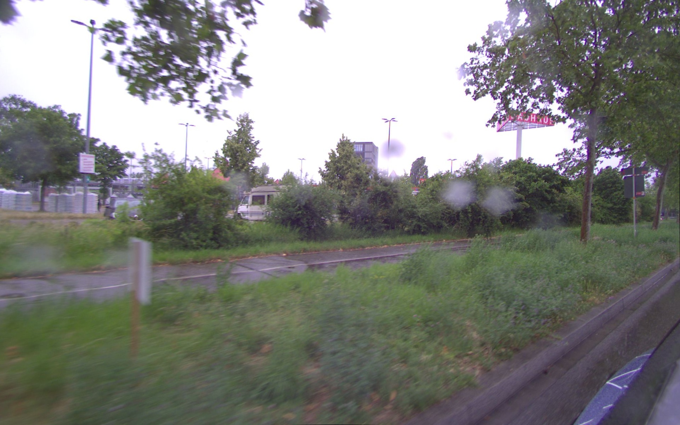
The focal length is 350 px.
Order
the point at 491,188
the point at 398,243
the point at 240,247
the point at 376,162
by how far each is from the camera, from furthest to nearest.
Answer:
the point at 491,188, the point at 376,162, the point at 398,243, the point at 240,247

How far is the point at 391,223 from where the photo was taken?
1671 cm

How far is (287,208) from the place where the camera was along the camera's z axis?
13.1 m

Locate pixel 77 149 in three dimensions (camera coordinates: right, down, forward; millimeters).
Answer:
(-19022, -4192, 25887)

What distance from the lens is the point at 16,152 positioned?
921 inches

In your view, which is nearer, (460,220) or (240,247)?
(240,247)

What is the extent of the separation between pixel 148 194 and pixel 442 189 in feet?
45.9

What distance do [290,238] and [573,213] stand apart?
2943cm

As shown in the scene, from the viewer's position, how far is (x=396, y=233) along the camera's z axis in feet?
52.5

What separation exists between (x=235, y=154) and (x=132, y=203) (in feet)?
27.7

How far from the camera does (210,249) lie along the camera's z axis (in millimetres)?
9691

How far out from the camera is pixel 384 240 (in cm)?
1391

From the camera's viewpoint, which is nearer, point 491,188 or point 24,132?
point 491,188

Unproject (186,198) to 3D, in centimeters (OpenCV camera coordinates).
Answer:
(-430, -27, 1013)

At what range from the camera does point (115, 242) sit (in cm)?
914

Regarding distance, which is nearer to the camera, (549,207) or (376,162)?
(376,162)

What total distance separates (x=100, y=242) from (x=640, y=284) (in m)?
12.1

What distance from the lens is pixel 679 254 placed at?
34.1ft

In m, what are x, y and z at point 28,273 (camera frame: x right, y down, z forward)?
(-6.19, 1.26, 7.08)

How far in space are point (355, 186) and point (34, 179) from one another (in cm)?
2378

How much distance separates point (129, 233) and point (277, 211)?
488 centimetres

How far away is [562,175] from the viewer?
25889 mm

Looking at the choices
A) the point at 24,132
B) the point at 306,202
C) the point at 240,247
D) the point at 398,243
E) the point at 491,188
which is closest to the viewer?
the point at 240,247
